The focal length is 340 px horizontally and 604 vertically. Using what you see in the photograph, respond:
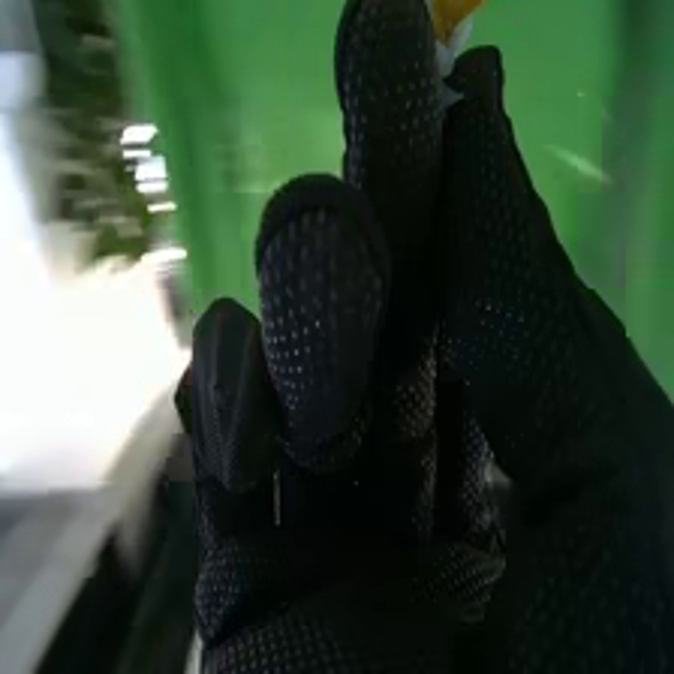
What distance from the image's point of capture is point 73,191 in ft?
8.459

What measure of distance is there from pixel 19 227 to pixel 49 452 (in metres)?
1.027

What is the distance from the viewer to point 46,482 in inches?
107.27

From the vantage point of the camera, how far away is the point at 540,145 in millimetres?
1092

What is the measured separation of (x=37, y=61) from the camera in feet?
7.143

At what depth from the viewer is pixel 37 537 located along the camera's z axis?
8.776 feet

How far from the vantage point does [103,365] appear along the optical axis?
274.2 cm

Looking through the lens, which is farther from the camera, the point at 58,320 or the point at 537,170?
the point at 58,320

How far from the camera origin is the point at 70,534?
2.606m

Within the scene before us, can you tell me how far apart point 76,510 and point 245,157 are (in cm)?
265.1

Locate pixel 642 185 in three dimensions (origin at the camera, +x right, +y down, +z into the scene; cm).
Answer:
(101.3, -28.2, 113.0)

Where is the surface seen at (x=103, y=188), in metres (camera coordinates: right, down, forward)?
(-1.815, -0.633, 2.587)

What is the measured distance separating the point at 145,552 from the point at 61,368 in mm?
1058

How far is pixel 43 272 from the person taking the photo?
2.336 metres

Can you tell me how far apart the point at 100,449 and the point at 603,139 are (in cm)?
328.2

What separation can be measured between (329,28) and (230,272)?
0.596 m

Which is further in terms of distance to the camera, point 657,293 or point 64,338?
point 64,338

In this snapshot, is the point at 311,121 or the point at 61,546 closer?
the point at 311,121

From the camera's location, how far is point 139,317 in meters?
3.119

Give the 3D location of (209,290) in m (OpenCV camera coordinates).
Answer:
(-0.497, -0.094, 1.286)

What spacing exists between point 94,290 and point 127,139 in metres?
0.747
